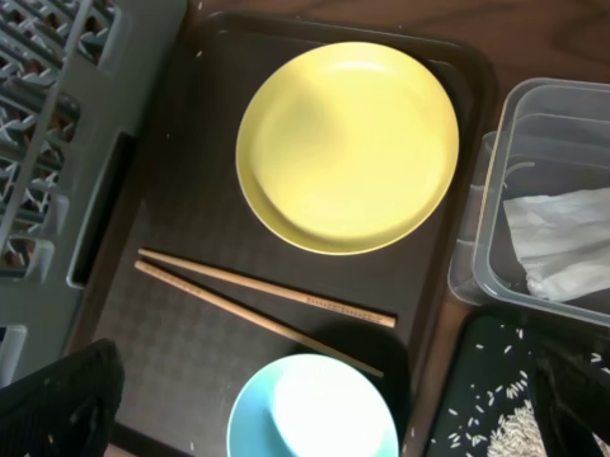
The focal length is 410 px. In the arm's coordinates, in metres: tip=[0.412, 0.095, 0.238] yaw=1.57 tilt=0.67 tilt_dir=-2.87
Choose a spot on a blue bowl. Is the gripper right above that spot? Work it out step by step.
Blue bowl: pixel (311, 410)
Going straight down, the gripper lands at: (385, 334)
Gap right in the image ≈ -0.057 m
Gap up in the image ≈ -0.058 m
Image right, in the arm's axes = (cos(yaw), sin(yaw)) = (cos(1.57), sin(1.57)) = (0.001, 1.000)
Image up, in the arm's axes = (-sin(yaw), cos(yaw)) = (-1.000, 0.001)
Move = gap right × image right + gap up × image up = -0.057 × (0.001, 1.000) + (-0.058) × (-1.000, 0.001) = (0.058, -0.057) m
Goal = tip + move = (0.412, 0.095) + (0.058, -0.057) = (0.470, 0.038) m
Distance to move = √(0.058² + (-0.057)²) = 0.081 m
Lined up (within 0.02 m)? 0.081 ≥ 0.02, so no
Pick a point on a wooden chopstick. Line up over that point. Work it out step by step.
Wooden chopstick: pixel (342, 309)
Going straight down, the gripper lands at: (385, 334)
Gap right in the image ≈ -0.034 m
Gap up in the image ≈ 0.020 m
Image right, in the arm's axes = (cos(yaw), sin(yaw)) = (cos(1.57), sin(1.57)) = (0.001, 1.000)
Image up, in the arm's axes = (-sin(yaw), cos(yaw)) = (-1.000, 0.001)
Move = gap right × image right + gap up × image up = -0.034 × (0.001, 1.000) + 0.020 × (-1.000, 0.001) = (-0.020, -0.034) m
Goal = tip + move = (0.412, 0.095) + (-0.020, -0.034) = (0.392, 0.061) m
Distance to move = √((-0.020)² + (-0.034)²) = 0.039 m
Lined up to begin with (within 0.02 m)? 0.039 ≥ 0.02, so no
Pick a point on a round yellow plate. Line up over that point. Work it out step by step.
Round yellow plate: pixel (347, 141)
Going straight down, the gripper lands at: (385, 334)
Gap right in the image ≈ -0.027 m
Gap up in the image ≈ 0.164 m
Image right, in the arm's axes = (cos(yaw), sin(yaw)) = (cos(1.57), sin(1.57)) = (0.001, 1.000)
Image up, in the arm's axes = (-sin(yaw), cos(yaw)) = (-1.000, 0.001)
Move = gap right × image right + gap up × image up = -0.027 × (0.001, 1.000) + 0.164 × (-1.000, 0.001) = (-0.164, -0.027) m
Goal = tip + move = (0.412, 0.095) + (-0.164, -0.027) = (0.248, 0.068) m
Distance to move = √((-0.164)² + (-0.027)²) = 0.166 m
Lined up to begin with (within 0.02 m)? 0.166 ≥ 0.02, so no
